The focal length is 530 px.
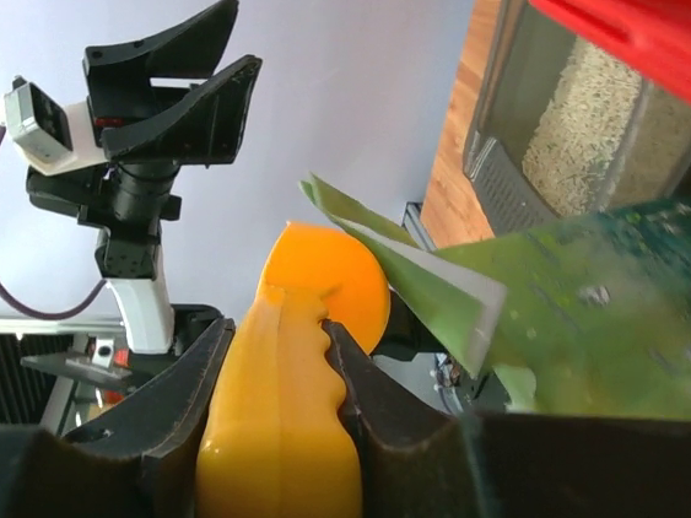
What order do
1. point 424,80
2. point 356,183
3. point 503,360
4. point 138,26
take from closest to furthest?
point 503,360 → point 138,26 → point 424,80 → point 356,183

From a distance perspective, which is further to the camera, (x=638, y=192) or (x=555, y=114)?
(x=555, y=114)

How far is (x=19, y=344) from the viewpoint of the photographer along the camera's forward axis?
3.69 meters

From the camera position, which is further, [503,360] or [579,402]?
[503,360]

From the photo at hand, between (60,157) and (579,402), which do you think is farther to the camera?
(60,157)

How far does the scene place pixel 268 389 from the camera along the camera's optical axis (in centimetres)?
8.9

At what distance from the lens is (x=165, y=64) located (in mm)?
397

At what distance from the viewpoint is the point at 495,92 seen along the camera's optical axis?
55.4cm

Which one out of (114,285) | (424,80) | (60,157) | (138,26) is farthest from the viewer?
(424,80)

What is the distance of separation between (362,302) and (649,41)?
0.11 meters

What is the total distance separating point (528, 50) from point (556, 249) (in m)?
0.33

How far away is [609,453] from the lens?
37mm

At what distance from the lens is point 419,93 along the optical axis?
0.89 metres

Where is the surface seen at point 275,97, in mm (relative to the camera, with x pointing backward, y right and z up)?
(-852, -116, 263)

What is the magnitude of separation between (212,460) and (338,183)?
90.2 cm

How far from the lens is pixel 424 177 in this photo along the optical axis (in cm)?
98.7

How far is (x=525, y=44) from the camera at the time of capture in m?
0.54

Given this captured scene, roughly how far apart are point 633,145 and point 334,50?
58.1 cm

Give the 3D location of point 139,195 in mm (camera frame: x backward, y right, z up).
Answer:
(-445, -182, 56)

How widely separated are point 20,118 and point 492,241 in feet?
1.04

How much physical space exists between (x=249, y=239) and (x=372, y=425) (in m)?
0.94

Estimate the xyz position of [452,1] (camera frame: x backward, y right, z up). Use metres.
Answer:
(-0.822, 0.157, 0.388)

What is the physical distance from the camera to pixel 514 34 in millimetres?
525
